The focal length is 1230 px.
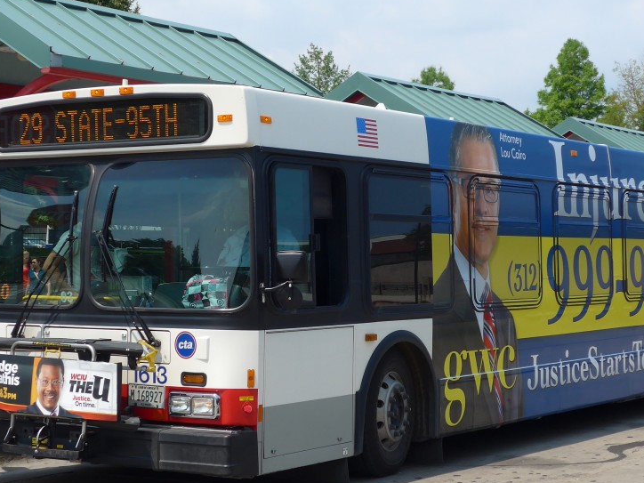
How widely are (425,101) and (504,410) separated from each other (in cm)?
1317

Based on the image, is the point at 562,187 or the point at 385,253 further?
the point at 562,187

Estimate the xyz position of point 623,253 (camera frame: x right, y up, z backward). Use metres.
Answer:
(3.29, -0.13, -13.40)

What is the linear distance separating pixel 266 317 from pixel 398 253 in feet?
5.87

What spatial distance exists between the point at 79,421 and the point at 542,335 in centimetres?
504

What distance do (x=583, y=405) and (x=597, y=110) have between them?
5384 cm

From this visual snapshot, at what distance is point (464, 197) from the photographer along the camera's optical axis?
10713 millimetres

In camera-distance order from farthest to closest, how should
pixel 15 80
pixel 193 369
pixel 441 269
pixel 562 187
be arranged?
1. pixel 15 80
2. pixel 562 187
3. pixel 441 269
4. pixel 193 369

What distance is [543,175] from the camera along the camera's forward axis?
39.3ft

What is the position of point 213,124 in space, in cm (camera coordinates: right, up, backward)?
(-74, 79, -842)

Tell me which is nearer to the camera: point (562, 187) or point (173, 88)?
point (173, 88)

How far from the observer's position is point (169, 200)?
854 cm

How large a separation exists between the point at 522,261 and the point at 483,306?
860mm

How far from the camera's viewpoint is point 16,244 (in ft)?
30.3

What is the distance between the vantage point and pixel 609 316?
42.6ft

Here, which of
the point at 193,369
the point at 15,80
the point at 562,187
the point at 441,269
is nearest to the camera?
the point at 193,369

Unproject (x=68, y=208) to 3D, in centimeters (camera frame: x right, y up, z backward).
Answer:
(-183, 24, -892)

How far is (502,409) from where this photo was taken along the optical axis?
36.5 ft

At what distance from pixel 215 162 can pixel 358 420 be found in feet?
7.53

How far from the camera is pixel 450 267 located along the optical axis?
10463 mm

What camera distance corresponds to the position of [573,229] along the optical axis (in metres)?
12.4

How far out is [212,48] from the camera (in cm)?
1887
